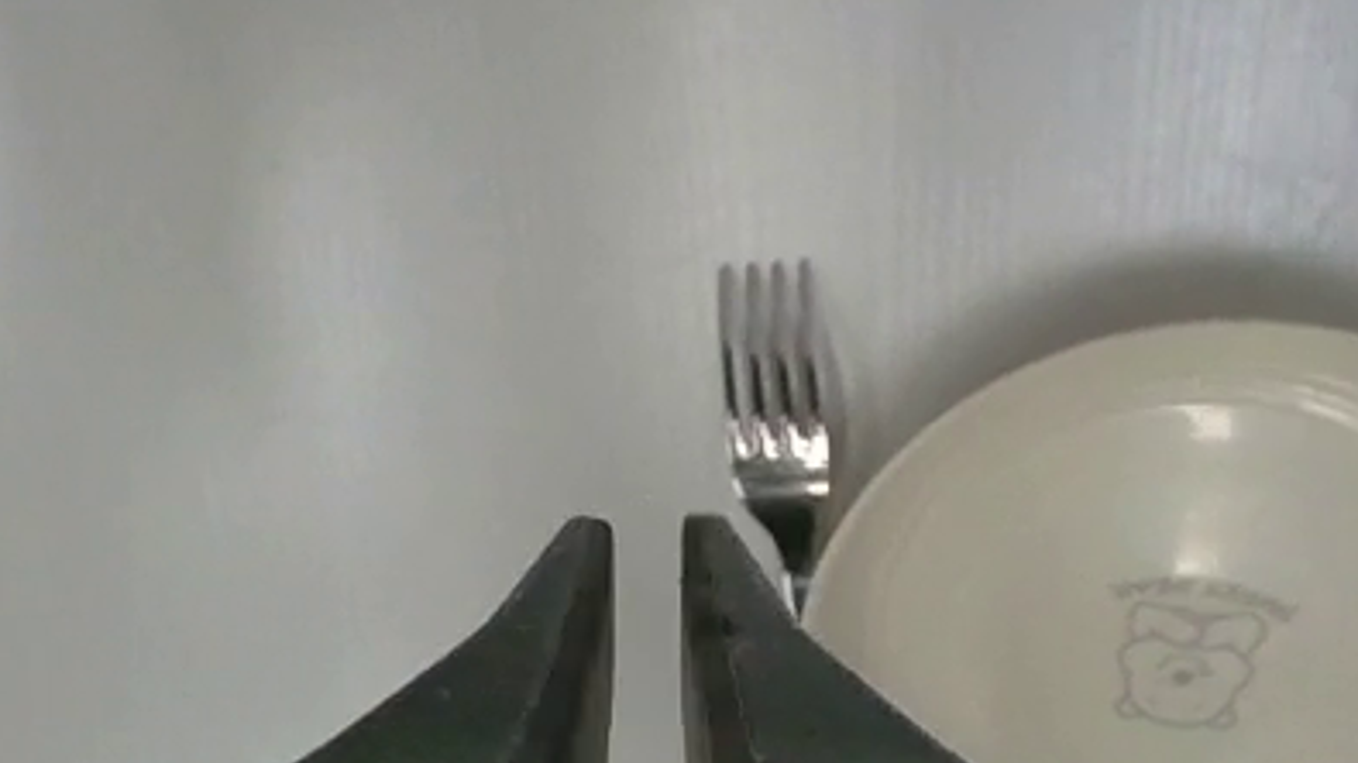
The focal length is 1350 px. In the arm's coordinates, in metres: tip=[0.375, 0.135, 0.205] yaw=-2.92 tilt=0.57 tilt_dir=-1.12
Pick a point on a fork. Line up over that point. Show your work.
Fork: pixel (764, 304)
Going straight down, the gripper lands at: (764, 201)
Gap right in the image ≈ 0.002 m
Gap up in the image ≈ -0.025 m
Image right, in the arm's axes = (cos(yaw), sin(yaw)) = (cos(-2.92), sin(-2.92)) = (-0.976, -0.220)
Image up, in the arm's axes = (-sin(yaw), cos(yaw)) = (0.220, -0.976)
Move = gap right × image right + gap up × image up = 0.002 × (-0.976, -0.220) + (-0.025) × (0.220, -0.976) = (-0.007, 0.024) m
Target = tip + move = (0.375, 0.135) + (-0.007, 0.024) = (0.368, 0.159) m
Length of the move = √((-0.007)² + 0.024²) = 0.025 m
Lined up before the move (within 0.02 m)? 0.025 ≥ 0.02, so no
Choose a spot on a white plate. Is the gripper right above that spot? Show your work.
White plate: pixel (1201, 565)
Going straight down, the gripper lands at: (764, 201)
Gap right in the image ≈ 0.113 m
Gap up in the image ≈ -0.088 m
Image right, in the arm's axes = (cos(yaw), sin(yaw)) = (cos(-2.92), sin(-2.92)) = (-0.976, -0.220)
Image up, in the arm's axes = (-sin(yaw), cos(yaw)) = (0.220, -0.976)
Move = gap right × image right + gap up × image up = 0.113 × (-0.976, -0.220) + (-0.088) × (0.220, -0.976) = (-0.130, 0.061) m
Target = tip + move = (0.375, 0.135) + (-0.130, 0.061) = (0.245, 0.196) m
Length of the move = √((-0.130)² + 0.061²) = 0.144 m
Lined up (within 0.02 m)? 0.144 ≥ 0.02, so no
